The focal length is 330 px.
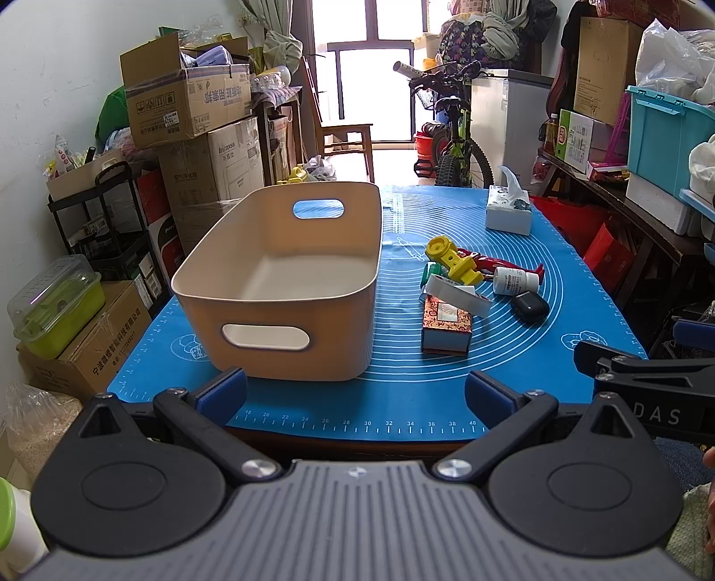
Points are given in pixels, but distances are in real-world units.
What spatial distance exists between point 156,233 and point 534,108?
1.75 meters

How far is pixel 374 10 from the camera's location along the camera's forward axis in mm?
2316

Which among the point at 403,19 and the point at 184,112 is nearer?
the point at 184,112

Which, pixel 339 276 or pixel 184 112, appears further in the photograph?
pixel 184 112

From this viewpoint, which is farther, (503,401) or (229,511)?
(503,401)

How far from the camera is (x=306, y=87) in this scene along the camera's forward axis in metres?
1.80

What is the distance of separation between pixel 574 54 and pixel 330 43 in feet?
8.04

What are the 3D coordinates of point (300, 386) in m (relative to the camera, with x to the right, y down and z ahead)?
(-0.059, 0.095, 0.322)

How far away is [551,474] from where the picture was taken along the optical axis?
0.05 m

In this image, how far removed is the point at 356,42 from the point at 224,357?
3320 mm

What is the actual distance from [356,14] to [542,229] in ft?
10.13

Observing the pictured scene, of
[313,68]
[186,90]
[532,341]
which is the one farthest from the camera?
[313,68]

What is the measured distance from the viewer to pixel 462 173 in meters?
1.07

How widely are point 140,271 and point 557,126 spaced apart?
174.7cm

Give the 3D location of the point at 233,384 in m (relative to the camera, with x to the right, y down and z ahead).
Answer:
(-0.051, 0.037, 0.124)

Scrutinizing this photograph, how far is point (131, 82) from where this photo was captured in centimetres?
71.9

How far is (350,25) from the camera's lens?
2427 millimetres

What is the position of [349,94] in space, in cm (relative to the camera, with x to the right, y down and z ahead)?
(-10.4, -194.5, 287.2)

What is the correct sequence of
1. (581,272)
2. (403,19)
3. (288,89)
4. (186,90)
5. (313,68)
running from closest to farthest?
1. (581,272)
2. (186,90)
3. (288,89)
4. (313,68)
5. (403,19)

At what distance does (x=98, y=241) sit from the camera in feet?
3.00

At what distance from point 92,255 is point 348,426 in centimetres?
117.6

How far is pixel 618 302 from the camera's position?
30.01 inches

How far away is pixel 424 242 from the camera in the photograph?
561mm
